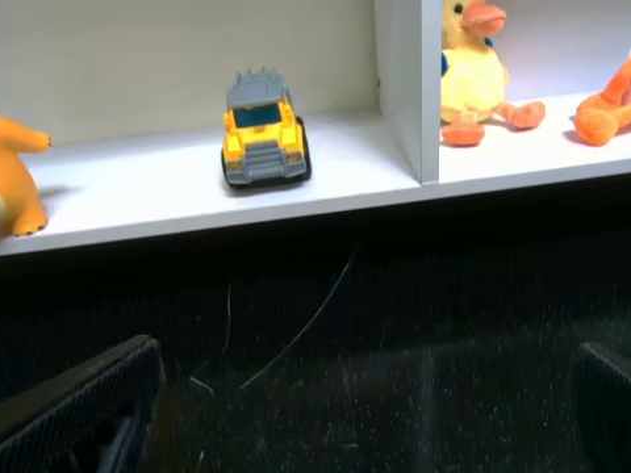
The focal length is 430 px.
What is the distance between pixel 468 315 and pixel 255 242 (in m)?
0.224

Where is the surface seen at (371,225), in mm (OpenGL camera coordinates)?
(59, 12, -446)

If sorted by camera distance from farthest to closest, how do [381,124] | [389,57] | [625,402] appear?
[381,124]
[389,57]
[625,402]

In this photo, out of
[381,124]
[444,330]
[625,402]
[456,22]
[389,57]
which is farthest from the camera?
[381,124]

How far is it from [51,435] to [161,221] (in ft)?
0.813

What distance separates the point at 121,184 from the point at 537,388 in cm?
34.6

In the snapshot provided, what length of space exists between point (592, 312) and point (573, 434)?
4.34 inches

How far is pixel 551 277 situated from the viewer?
341 mm

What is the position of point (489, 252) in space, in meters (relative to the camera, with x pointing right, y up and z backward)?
(0.159, -0.015, -0.381)

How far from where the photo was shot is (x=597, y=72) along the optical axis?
0.411 metres

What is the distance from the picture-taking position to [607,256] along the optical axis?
35.4 centimetres

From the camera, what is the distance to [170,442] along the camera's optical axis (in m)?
0.261

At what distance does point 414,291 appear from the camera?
0.350 meters

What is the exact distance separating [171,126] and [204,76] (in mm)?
66

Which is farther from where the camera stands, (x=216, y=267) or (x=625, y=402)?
(x=216, y=267)

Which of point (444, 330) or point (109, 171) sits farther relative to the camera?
point (109, 171)

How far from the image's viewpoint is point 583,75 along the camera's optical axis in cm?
41.3

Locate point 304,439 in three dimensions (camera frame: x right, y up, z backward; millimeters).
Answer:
(-6, -120, -251)

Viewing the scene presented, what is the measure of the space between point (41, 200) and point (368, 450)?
1.039ft

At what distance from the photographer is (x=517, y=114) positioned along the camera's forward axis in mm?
349

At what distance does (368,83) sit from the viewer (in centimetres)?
44.9

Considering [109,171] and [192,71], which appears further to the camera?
[192,71]

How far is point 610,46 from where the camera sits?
1.307ft
